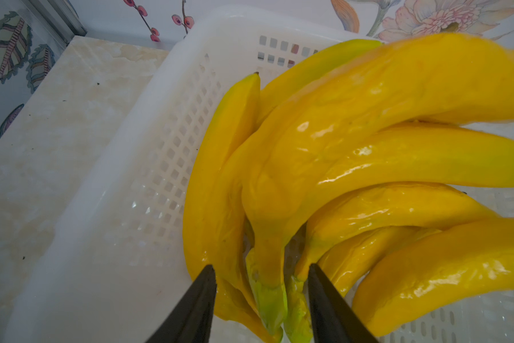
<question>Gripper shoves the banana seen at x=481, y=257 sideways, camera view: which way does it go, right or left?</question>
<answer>right</answer>
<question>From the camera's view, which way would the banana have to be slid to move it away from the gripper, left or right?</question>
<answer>right</answer>
